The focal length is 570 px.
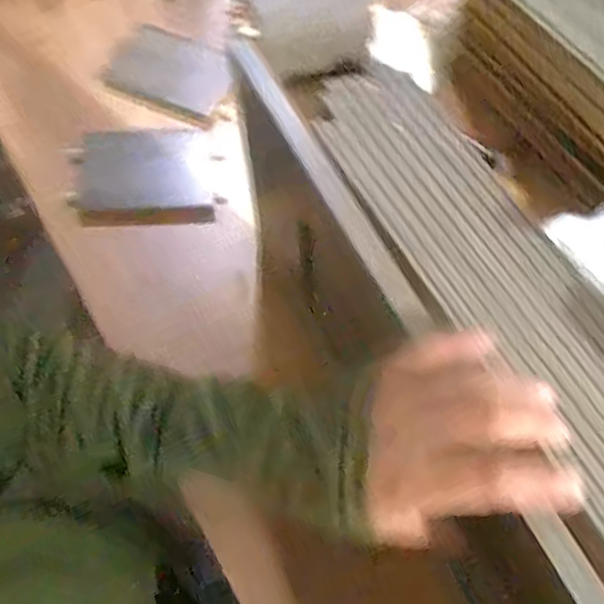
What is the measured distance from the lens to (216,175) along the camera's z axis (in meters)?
0.705

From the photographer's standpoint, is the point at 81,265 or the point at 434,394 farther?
the point at 81,265

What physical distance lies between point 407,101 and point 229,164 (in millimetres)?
230

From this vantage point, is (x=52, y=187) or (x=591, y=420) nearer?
(x=591, y=420)

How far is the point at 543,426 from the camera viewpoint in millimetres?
273

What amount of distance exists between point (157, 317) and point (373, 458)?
1.487ft

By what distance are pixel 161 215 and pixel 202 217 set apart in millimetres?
45

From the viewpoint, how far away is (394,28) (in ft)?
2.478

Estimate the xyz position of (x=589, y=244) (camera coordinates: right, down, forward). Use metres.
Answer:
(0.291, -0.058, 0.577)

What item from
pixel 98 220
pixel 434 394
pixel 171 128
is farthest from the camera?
pixel 171 128

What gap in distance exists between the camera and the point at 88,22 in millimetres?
781

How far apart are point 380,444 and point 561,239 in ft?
1.352

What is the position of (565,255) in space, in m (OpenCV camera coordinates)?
(0.271, -0.047, 0.587)

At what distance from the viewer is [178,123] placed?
2.357ft

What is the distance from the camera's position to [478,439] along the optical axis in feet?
0.878

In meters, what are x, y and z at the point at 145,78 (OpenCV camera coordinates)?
(-0.199, -0.283, 0.726)

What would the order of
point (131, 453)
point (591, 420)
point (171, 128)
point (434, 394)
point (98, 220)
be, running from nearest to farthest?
1. point (434, 394)
2. point (131, 453)
3. point (591, 420)
4. point (98, 220)
5. point (171, 128)

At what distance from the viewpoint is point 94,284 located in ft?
2.140

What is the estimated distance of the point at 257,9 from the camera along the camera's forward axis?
713 mm

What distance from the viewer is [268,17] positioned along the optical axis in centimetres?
71.9

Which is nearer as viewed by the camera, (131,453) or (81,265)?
(131,453)

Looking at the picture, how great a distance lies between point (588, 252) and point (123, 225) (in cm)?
49.5

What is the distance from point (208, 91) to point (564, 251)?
0.467 meters
